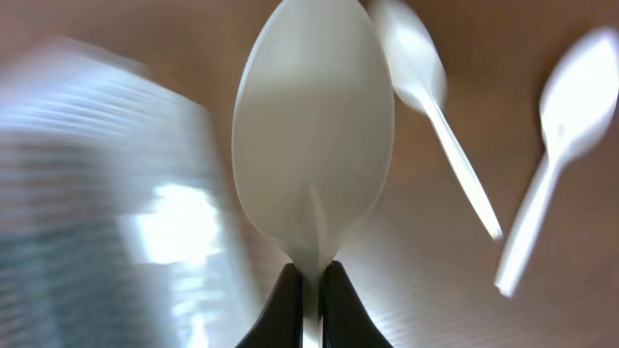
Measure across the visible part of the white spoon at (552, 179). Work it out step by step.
Physical size: about 17.3 cm
Opposite edges: (519, 279), (603, 28)
Size in the image = sqrt((603 - 519)^2 + (279 - 28)^2) = 265 px
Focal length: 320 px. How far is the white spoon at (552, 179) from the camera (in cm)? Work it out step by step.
Distance = focal length * physical size / size in the image = 320 * 17.3 / 265 = 20.9 cm
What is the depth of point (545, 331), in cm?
21.7
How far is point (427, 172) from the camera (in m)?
0.23
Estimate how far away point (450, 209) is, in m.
0.22
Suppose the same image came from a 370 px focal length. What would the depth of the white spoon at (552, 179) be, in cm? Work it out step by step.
Distance = focal length * physical size / size in the image = 370 * 17.3 / 265 = 24.2 cm
